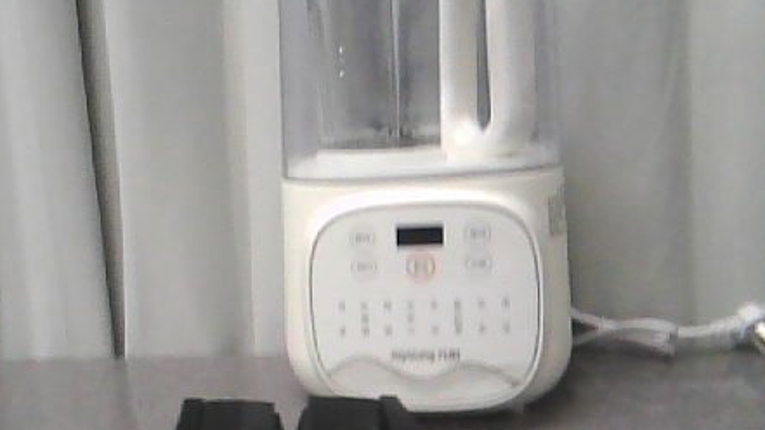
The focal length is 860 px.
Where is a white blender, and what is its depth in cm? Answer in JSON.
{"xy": [431, 299], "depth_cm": 55.7}
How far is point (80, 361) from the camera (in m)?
0.806
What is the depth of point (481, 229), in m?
0.548
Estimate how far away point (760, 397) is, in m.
0.599
